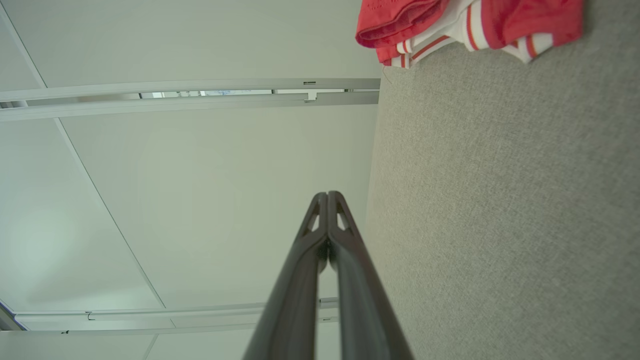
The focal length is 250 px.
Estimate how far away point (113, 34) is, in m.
0.624
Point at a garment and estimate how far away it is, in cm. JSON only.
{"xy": [392, 19], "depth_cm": 17.5}
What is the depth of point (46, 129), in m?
0.734
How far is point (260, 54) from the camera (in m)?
0.677
